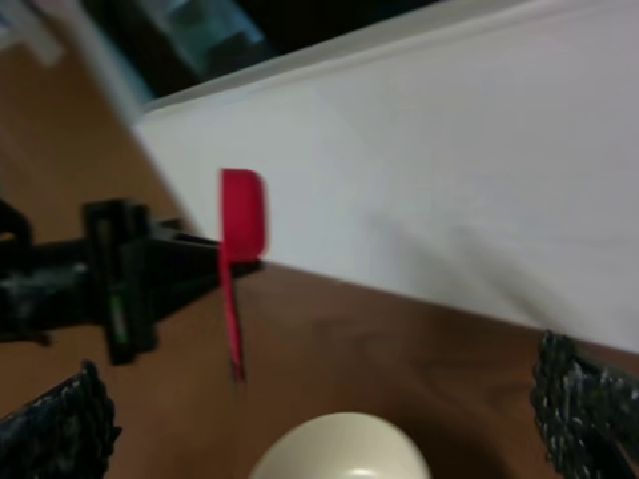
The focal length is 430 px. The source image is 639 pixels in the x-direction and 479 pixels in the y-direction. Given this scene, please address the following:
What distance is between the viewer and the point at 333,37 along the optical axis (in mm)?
531

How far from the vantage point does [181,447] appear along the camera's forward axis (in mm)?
590

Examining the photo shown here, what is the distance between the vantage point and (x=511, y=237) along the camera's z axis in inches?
18.23

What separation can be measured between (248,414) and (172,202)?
0.60 meters

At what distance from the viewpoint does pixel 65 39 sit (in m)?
0.84

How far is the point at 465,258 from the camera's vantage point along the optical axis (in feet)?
1.73

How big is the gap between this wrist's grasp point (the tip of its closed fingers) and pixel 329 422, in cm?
34.7

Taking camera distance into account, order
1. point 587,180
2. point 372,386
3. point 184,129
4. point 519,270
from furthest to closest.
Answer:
point 184,129 > point 372,386 > point 519,270 > point 587,180

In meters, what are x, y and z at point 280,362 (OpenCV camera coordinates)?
(-0.060, 0.186, 0.652)

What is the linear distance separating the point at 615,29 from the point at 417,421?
0.41 meters

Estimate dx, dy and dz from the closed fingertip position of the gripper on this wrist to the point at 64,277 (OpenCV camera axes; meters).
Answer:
(-0.147, -0.012, 0.154)

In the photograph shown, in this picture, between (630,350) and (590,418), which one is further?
(630,350)

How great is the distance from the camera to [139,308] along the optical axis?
0.25m

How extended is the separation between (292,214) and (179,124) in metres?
0.29

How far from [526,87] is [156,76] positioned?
0.74m

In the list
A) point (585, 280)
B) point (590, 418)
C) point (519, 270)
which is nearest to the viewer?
point (590, 418)

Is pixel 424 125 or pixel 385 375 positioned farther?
pixel 385 375

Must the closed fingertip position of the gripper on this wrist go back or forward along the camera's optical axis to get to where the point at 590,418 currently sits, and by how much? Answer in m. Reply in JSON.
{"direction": "back", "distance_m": 0.021}

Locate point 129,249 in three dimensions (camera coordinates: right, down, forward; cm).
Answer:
(-11.0, 0.6, 24.7)

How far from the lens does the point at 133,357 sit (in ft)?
0.84

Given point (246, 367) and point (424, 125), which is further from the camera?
point (246, 367)

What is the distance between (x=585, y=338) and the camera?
48.3cm

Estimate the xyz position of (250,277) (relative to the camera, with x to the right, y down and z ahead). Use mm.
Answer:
(-142, 78, 890)

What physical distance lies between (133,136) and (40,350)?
0.49 m

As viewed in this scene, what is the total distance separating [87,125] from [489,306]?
2.761 feet

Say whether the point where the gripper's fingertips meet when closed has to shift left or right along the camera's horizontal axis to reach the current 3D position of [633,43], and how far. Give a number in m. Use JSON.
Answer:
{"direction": "right", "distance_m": 0.220}

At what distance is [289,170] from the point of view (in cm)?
65.5
